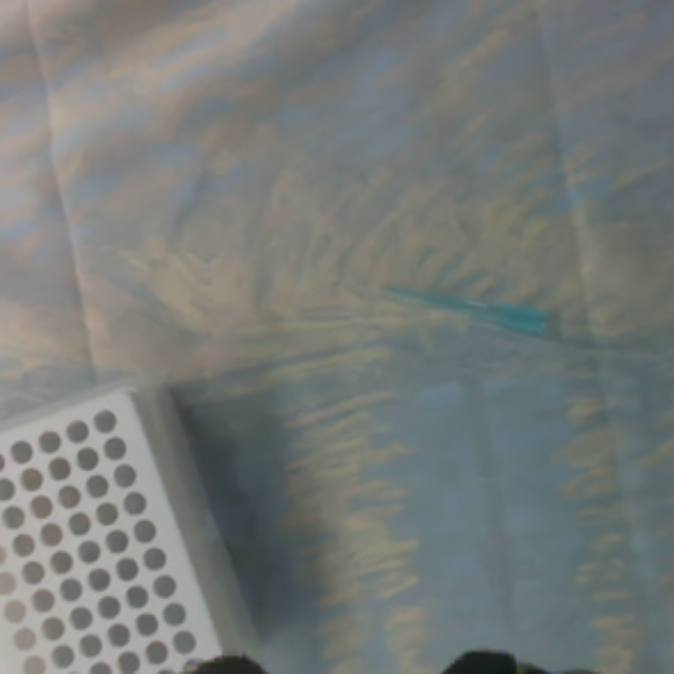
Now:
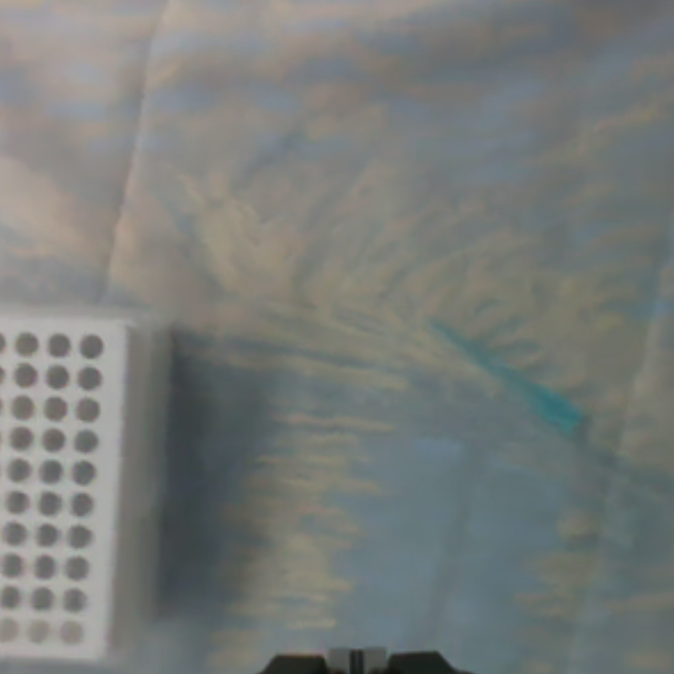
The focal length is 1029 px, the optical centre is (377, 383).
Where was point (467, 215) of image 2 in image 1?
[380, 185]
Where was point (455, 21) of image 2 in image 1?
[302, 25]
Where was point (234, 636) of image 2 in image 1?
[329, 626]
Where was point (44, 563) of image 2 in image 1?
[145, 621]
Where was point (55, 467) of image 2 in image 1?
[119, 536]
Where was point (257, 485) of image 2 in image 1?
[295, 489]
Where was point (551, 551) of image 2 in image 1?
[570, 441]
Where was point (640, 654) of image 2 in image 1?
out of view
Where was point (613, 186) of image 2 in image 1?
[493, 109]
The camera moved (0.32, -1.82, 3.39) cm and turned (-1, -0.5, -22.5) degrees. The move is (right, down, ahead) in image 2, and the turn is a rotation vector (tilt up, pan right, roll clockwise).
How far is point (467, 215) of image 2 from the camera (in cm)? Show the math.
Same point in image 1: (380, 185)
Lens distortion: small
Corrected for the turn = (380, 185) rotated by (1, 0.5, 22.5) degrees = (468, 185)
Parallax in y = 185 - 215 = -30 px
Pixels from centre = 185 - 383 = -198 px
Depth = (focal length * move down - pixels from centre * move ahead) / parallax = (1029 * (-1.82) - (-198) * 3.39) / (-30) = (-1872.78 - (-671.22)) / (-30) = -1201.56 / (-30) = 40.1 cm
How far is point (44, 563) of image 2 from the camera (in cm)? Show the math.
Same point in image 1: (145, 621)
Lens distortion: small
Corrected for the turn = (145, 621) rotated by (1, 0.5, 22.5) degrees = (85, 498)
Parallax in y = 498 - 563 = -65 px
Pixels from centre = 498 - 383 = 115 px
Depth = (focal length * move down - pixels from centre * move ahead) / parallax = (1029 * (-1.82) - 115 * 3.39) / (-65) = (-1872.78 - 389.85) / (-65) = -2262.63 / (-65) = 34.8 cm
